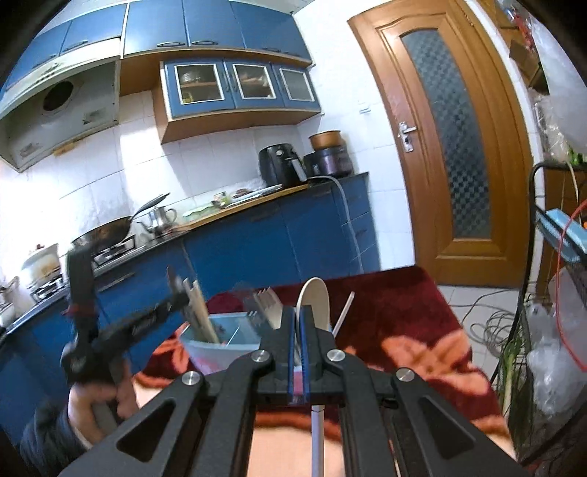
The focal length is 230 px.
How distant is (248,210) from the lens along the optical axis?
35.50 inches

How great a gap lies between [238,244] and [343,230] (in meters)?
0.683

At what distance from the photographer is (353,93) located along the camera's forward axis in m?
1.201

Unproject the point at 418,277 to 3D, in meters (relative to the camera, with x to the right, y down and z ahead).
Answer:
(0.262, 0.047, 0.422)

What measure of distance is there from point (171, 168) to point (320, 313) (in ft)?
4.308

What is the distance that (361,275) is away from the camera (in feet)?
1.665

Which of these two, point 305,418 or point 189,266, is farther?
point 189,266

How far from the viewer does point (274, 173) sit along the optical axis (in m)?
1.218

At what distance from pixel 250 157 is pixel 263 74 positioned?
598mm

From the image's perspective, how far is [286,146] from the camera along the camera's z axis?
1.229 m

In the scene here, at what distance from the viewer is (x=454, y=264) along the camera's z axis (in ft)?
3.708

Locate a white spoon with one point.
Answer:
(314,303)

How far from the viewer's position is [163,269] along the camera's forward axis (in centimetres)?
69.7

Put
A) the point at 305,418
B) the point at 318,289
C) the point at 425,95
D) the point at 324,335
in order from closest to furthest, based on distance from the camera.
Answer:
the point at 324,335 < the point at 318,289 < the point at 305,418 < the point at 425,95

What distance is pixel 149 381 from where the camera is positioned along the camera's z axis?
1.010 ft

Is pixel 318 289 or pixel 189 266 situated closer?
pixel 318 289

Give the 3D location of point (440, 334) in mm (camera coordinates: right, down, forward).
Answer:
(210, 114, 259)

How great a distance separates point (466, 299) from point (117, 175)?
2130 millimetres
